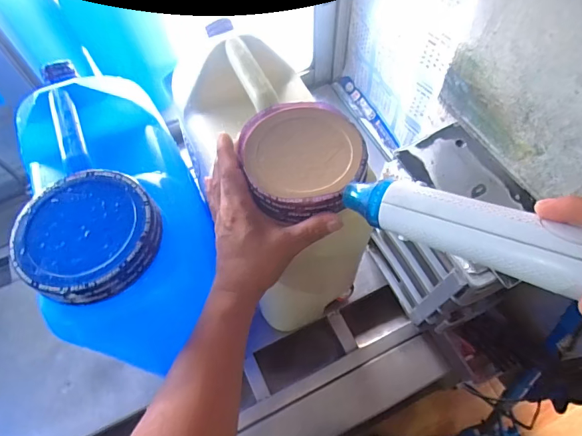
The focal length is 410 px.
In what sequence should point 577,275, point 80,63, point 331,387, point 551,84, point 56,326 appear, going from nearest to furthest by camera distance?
point 577,275, point 56,326, point 551,84, point 331,387, point 80,63

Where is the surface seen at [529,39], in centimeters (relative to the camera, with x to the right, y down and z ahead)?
(27.2, -20.4, 46.2)

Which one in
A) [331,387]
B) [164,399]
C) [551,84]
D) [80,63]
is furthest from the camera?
[80,63]

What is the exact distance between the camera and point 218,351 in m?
0.338

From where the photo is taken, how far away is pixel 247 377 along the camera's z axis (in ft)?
2.266

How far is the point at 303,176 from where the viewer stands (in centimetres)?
37.5

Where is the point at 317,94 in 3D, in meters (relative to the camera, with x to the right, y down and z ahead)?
(0.065, -0.307, 1.002)

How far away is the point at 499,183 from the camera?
567 mm

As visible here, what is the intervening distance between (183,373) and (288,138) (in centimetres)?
23.4

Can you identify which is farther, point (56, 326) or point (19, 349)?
point (19, 349)

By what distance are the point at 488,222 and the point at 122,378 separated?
27.08 inches

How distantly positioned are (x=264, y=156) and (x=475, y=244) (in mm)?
204

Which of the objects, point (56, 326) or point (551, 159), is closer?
point (56, 326)

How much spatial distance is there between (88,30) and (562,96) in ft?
2.684

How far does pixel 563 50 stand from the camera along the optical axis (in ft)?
1.420

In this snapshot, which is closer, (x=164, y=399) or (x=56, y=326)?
(x=164, y=399)

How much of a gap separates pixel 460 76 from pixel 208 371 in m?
0.519

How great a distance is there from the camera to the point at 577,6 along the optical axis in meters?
0.401

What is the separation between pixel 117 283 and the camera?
13.04 inches

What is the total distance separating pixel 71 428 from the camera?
0.681 m

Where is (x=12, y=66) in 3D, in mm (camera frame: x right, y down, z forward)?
(-443, -242, 645)

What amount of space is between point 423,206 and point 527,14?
31.7cm

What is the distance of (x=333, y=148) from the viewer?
1.281 ft
